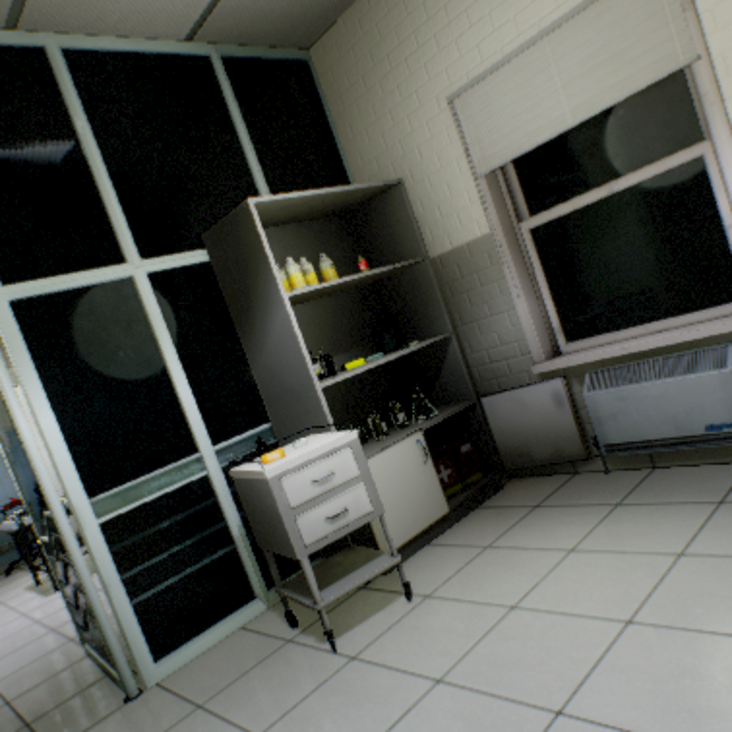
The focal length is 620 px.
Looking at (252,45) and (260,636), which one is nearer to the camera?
(260,636)

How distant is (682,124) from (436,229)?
5.01 ft

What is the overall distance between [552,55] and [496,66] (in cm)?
33

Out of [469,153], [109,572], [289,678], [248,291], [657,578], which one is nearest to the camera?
[657,578]

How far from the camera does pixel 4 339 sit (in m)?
2.89

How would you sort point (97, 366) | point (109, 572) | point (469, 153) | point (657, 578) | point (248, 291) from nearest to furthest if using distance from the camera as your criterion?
point (657, 578), point (109, 572), point (97, 366), point (248, 291), point (469, 153)

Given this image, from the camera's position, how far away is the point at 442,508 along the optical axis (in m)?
3.64

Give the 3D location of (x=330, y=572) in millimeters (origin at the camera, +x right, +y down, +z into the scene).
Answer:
(-178, 1023, 3015)

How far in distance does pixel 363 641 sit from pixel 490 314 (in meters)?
2.21

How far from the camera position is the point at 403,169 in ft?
13.8

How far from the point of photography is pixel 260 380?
3.62 m

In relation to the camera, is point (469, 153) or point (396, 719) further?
point (469, 153)

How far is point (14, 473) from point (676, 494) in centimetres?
365

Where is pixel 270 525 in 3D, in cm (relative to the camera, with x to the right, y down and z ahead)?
(-44, 74, 280)

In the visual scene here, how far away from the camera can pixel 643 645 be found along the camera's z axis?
2005 mm

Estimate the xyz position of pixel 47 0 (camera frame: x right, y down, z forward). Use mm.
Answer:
(-1534, -1749, 3054)

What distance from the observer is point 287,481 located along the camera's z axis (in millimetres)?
2673

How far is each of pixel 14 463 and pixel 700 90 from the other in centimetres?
404

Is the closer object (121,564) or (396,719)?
(396,719)

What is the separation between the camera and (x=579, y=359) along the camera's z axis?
11.7 feet

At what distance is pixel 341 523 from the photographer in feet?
9.11

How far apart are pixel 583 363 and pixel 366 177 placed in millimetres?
1998

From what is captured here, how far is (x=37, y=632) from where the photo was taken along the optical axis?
180 inches
